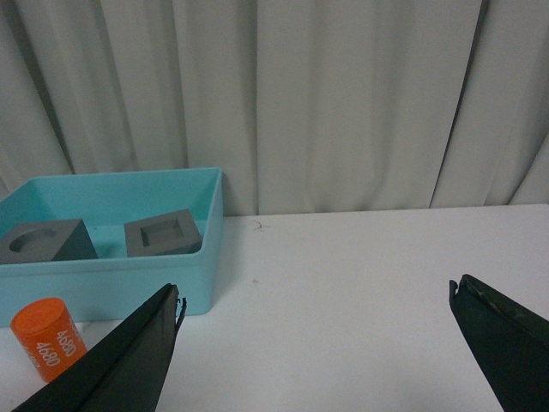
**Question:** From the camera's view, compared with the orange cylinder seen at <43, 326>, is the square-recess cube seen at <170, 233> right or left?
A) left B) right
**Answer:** B

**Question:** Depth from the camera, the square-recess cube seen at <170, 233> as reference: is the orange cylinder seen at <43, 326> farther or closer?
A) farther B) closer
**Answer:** B

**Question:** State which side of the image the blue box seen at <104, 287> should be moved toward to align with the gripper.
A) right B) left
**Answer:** A

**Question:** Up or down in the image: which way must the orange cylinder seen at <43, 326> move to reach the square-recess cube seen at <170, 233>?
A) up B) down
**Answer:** A

